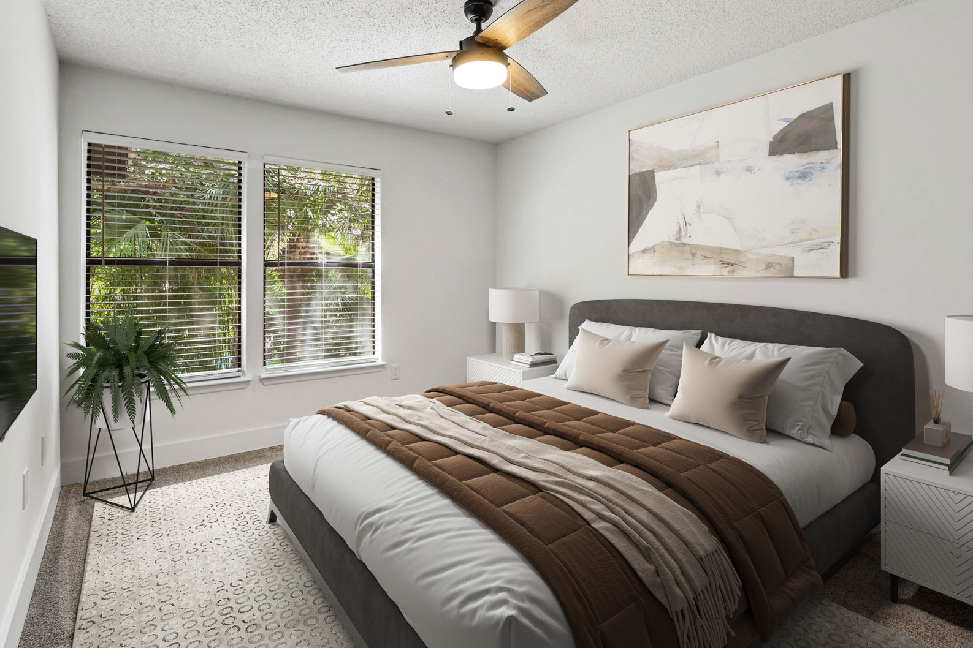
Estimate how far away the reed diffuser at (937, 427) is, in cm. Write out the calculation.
Endpoints: (940, 389), (935, 446)
True size: about 24.3 cm
Apparent size = sqrt((940 - 935)^2 + (446 - 389)^2) = 57 px
Focal length: about 540 px
Depth = focal length * true size / apparent size = 540 * 24.3 / 57 = 230.2 cm
